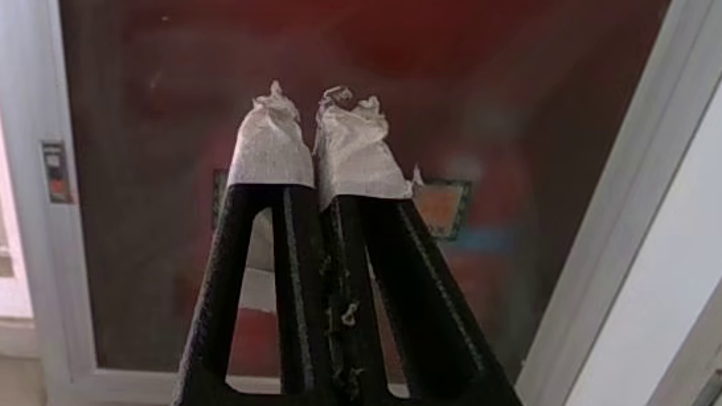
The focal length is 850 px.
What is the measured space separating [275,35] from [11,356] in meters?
0.855

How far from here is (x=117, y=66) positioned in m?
0.798

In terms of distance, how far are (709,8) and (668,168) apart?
0.187 metres

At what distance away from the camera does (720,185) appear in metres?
0.852

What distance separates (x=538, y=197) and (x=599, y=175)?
0.214 ft

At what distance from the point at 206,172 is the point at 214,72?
132 millimetres

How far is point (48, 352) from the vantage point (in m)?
1.066

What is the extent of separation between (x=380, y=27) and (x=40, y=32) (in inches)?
12.48

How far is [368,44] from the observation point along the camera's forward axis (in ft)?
2.637

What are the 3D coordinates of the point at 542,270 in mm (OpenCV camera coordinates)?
(204, 76, 1028)

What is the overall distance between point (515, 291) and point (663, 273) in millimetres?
168

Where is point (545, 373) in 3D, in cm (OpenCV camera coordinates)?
(23.3, 21.9, 116.1)

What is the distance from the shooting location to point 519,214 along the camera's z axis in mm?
966

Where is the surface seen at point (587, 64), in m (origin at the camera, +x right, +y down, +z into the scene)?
(0.210, -0.132, 0.839)

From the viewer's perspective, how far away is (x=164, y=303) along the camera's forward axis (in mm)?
1032

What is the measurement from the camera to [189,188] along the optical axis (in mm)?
911

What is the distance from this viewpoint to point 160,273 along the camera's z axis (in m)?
0.996

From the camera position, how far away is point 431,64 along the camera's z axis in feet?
2.709
